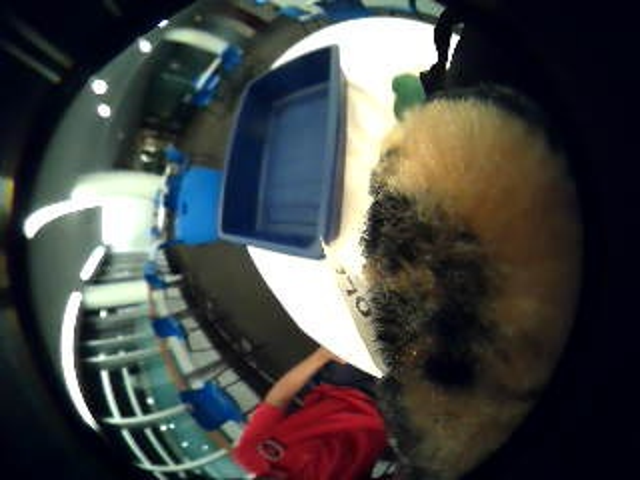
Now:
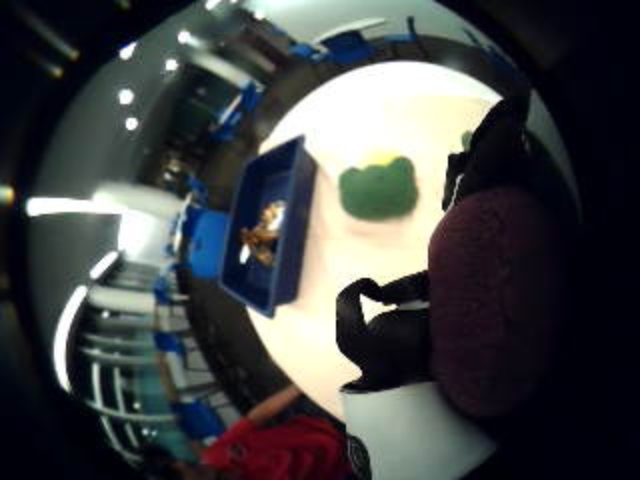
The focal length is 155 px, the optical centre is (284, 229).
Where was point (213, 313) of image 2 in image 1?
[208, 288]
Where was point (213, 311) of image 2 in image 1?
[208, 286]
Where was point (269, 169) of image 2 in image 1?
[276, 94]
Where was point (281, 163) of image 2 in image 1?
[294, 84]
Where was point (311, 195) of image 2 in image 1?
[344, 109]
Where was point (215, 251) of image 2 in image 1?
[205, 213]
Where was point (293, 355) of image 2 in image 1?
[337, 319]
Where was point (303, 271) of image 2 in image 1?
[346, 200]
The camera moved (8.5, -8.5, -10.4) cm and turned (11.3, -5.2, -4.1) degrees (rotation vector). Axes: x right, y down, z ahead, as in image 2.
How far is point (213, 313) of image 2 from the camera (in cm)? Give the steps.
In image 1: (208, 288)
Lens distortion: too large to triangulate
Estimated depth ≈ 216.2 cm
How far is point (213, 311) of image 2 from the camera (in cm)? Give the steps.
In image 1: (208, 286)
Lens distortion: too large to triangulate
Estimated depth ≈ 218.1 cm
